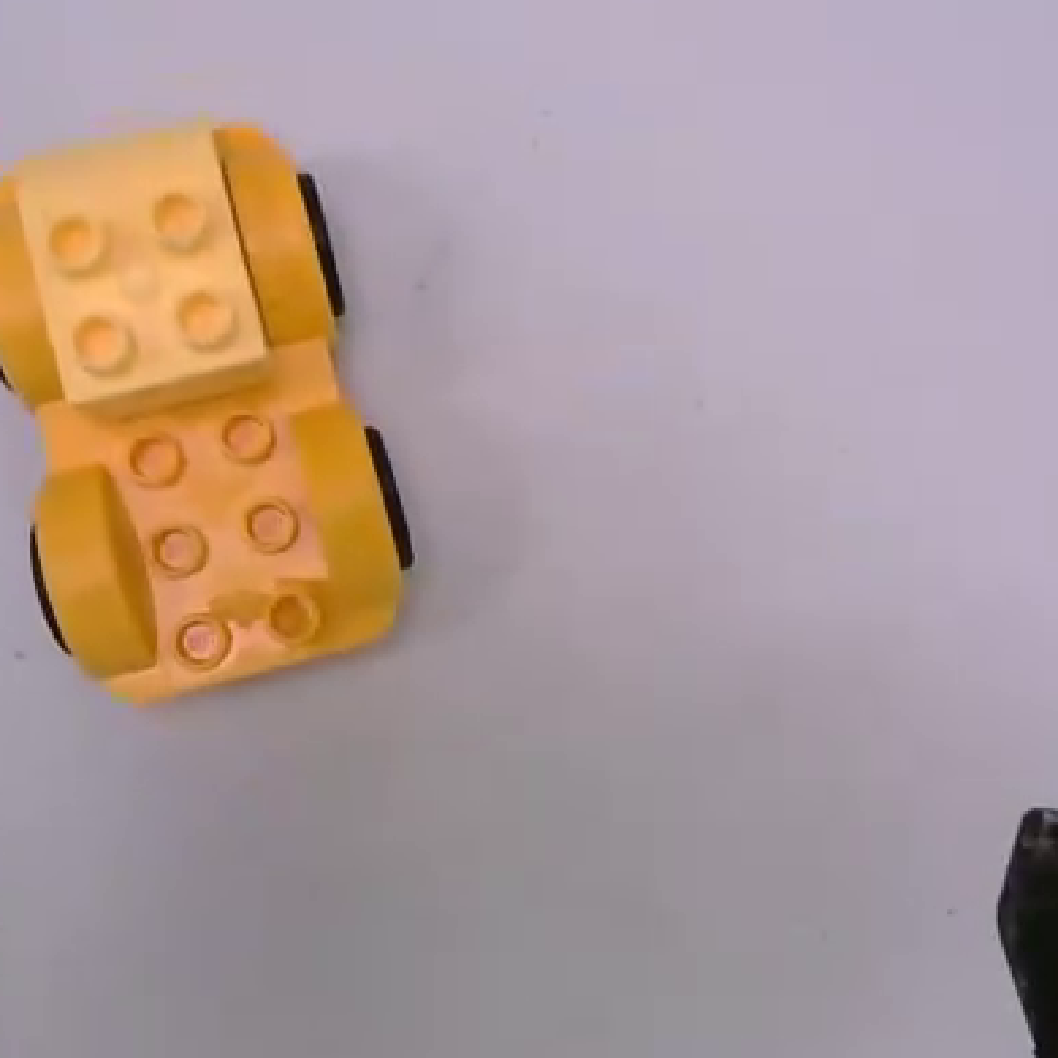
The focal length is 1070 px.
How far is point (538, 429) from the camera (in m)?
0.211
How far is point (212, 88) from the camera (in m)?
0.211
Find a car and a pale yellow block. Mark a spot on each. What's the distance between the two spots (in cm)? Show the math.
Car: at (188, 405), depth: about 18.2 cm
Pale yellow block: at (147, 272), depth: about 16.5 cm
Gap across the image: about 2.0 cm
Depth gap = 18.2 - 16.5 = 1.7 cm
Straight-line distance = sqrt(gap across the image^2 + depth gap^2) = sqrt(2.0^2 + 1.7^2) = 2.6 cm
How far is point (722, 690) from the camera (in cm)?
21.0
